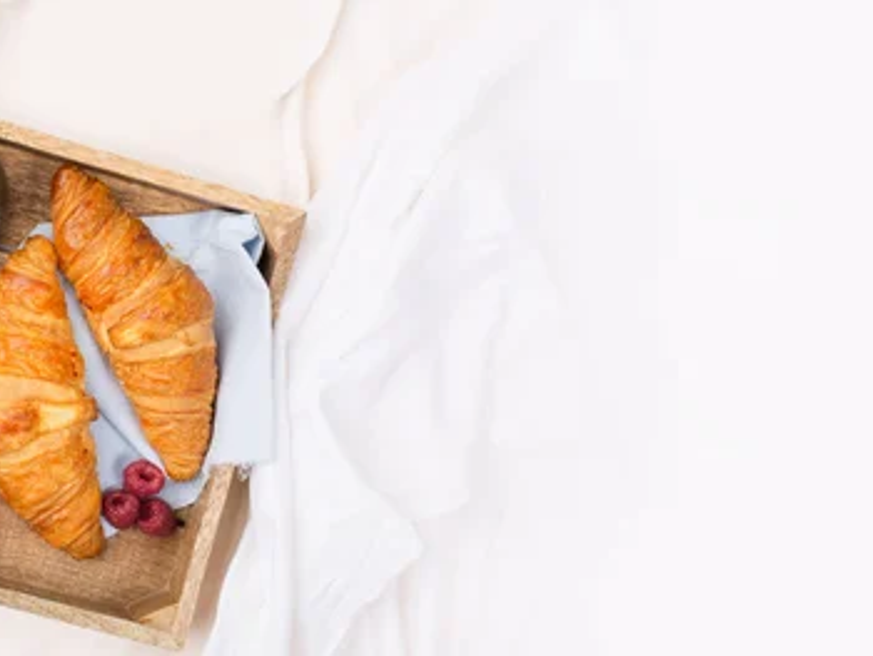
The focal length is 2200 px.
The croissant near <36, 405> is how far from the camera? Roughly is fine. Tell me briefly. The scene depth at the croissant near <36, 405> is 1.06m.
